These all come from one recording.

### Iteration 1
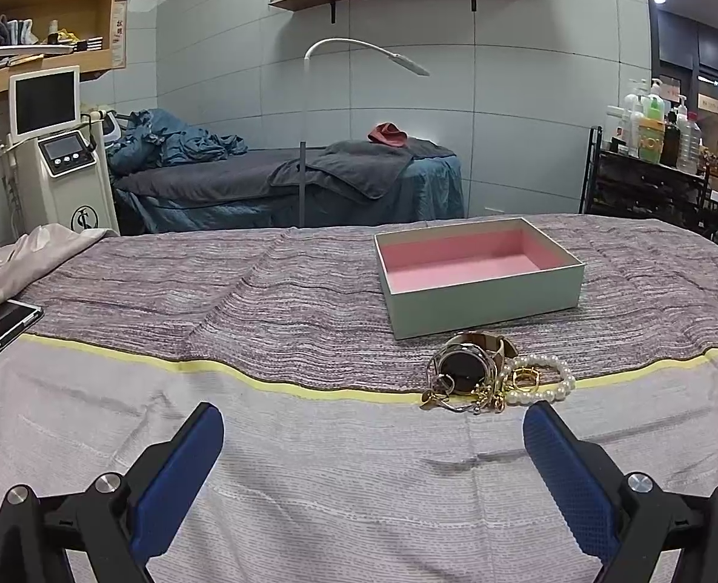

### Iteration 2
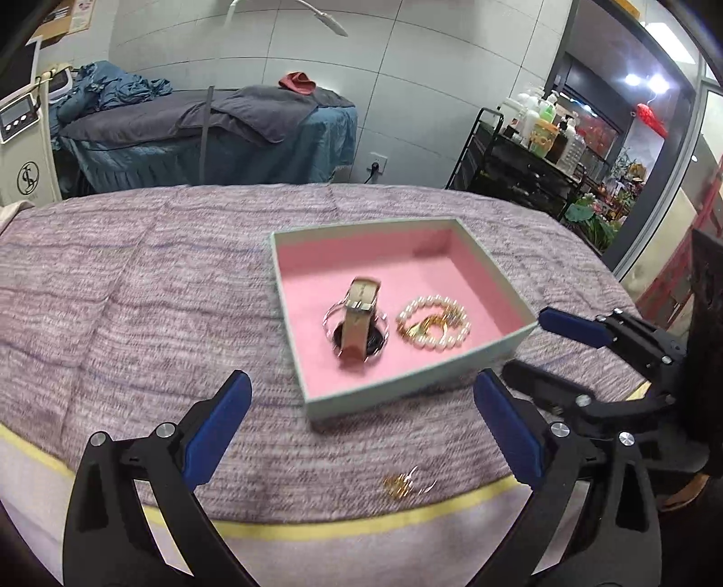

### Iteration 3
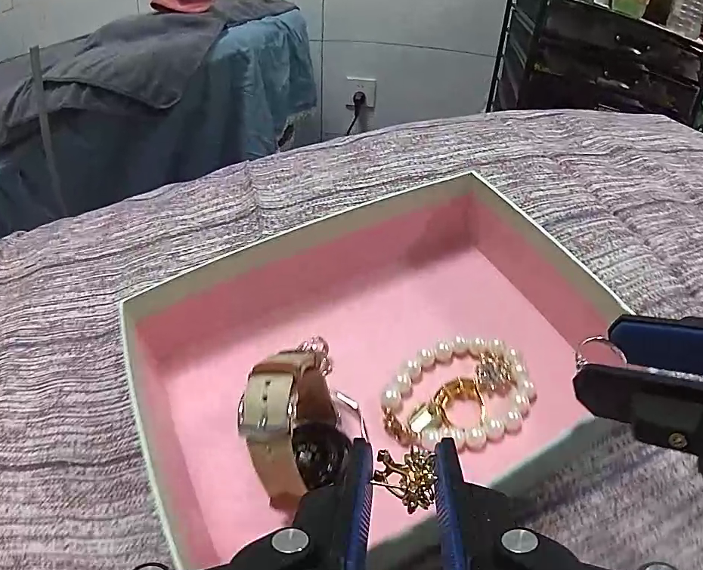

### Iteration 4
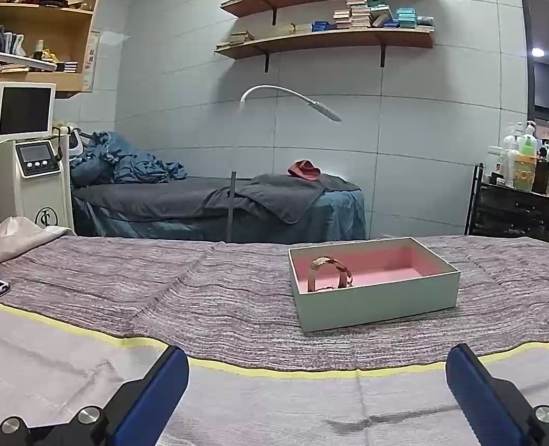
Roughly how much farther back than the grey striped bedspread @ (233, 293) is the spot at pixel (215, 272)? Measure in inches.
2.8
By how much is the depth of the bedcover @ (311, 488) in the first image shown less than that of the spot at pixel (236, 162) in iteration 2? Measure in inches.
19.0
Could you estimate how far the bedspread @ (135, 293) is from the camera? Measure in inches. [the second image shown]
7.7
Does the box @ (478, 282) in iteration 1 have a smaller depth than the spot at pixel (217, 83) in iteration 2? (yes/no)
yes
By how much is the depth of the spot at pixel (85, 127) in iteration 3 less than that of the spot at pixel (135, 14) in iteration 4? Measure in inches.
67.0
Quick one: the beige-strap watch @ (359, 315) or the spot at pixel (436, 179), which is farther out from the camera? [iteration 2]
spot at pixel (436, 179)
